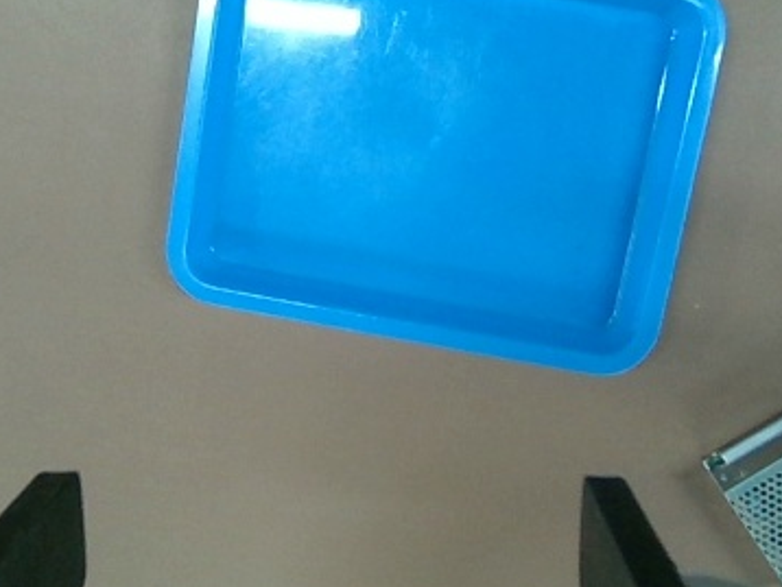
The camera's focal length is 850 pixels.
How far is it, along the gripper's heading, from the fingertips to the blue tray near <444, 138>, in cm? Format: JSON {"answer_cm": 41.8}
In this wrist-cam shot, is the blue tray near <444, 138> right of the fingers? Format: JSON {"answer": true}
